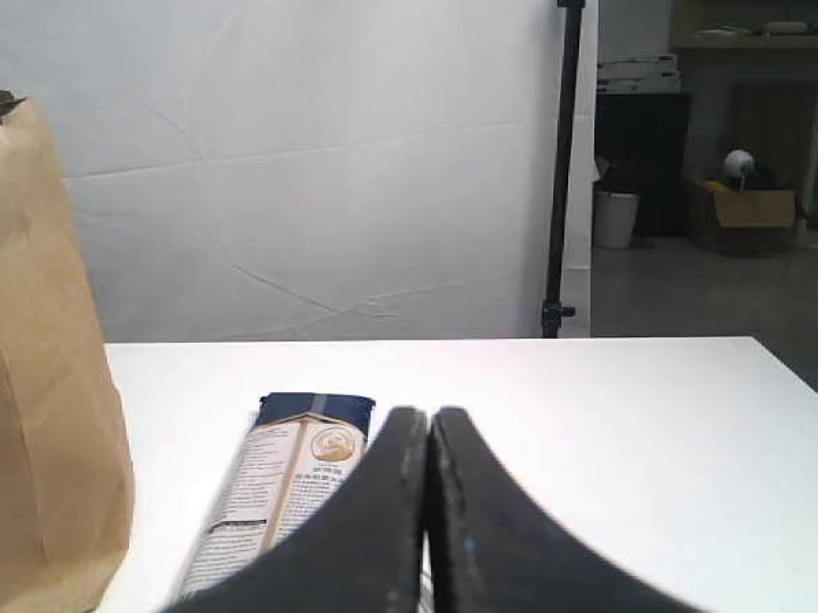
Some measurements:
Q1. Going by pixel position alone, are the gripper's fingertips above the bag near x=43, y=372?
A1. No.

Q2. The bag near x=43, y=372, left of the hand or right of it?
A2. Going by the photo, left.

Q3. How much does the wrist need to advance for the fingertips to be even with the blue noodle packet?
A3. Still 30.4 centimetres.

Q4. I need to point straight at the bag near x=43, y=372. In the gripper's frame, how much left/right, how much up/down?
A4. It's 18.2 centimetres to the left and 7.5 centimetres down in the gripper's frame.

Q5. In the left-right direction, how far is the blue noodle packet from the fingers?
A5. Should be 9.7 centimetres to the left.

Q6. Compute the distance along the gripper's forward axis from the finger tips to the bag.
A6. About 20.0 centimetres.

